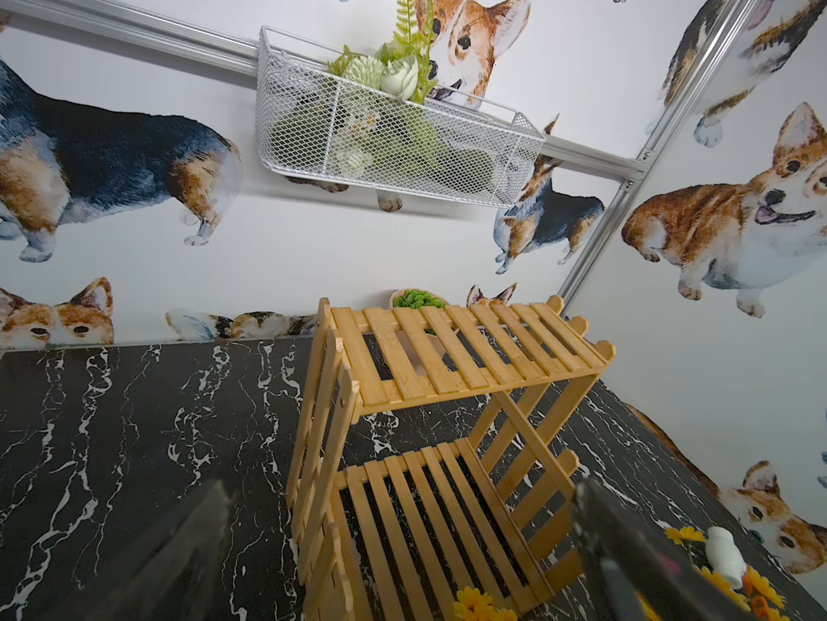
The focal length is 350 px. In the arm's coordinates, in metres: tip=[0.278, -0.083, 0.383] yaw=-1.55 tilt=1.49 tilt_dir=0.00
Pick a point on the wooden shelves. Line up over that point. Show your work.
Wooden shelves: pixel (458, 352)
Spot straight below the gripper: below the picture
Error right in the picture ≈ 0.077 m
Error up in the picture ≈ 0.181 m
Picture right, in the arm's axes = (cos(yaw), sin(yaw)) = (cos(-1.55), sin(-1.55)) = (0.021, -1.000)
Picture up, in the arm's axes = (-sin(yaw), cos(yaw)) = (1.000, 0.021)
Move = error right × picture right + error up × picture up = 0.077 × (0.021, -1.000) + 0.181 × (1.000, 0.021) = (0.183, -0.073) m
Goal = tip + move = (0.278, -0.083) + (0.183, -0.073) = (0.461, -0.156) m
Length of the move = √(0.183² + (-0.073)²) = 0.197 m
Lined up to begin with (within 0.02 m)? 0.197 ≥ 0.02, so no
